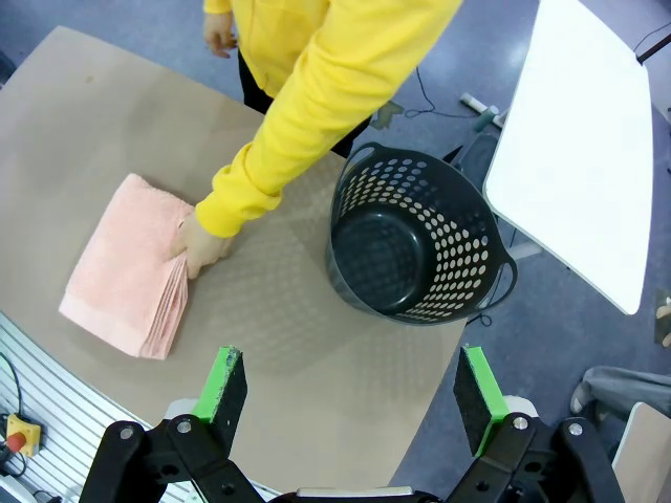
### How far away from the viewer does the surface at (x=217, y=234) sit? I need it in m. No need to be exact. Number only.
0.53

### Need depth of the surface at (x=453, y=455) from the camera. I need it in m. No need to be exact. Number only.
1.52

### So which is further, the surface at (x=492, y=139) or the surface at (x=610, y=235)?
surface at (x=492, y=139)

